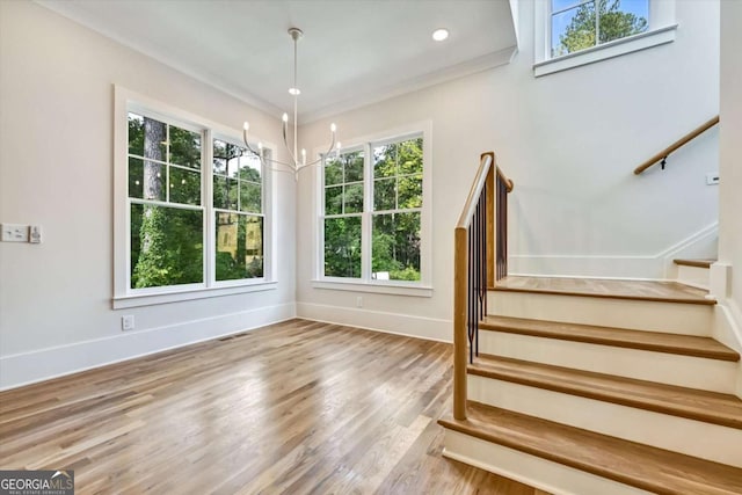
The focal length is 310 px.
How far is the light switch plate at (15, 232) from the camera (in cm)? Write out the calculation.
Edges: (0, 232), (28, 232)
Real span ≈ 21.3 cm
Span in pixels = 28 - 0 = 28 px
Distance from the camera = focal length · real span / span in pixels = 310 · 21.3 / 28 = 235.8 cm
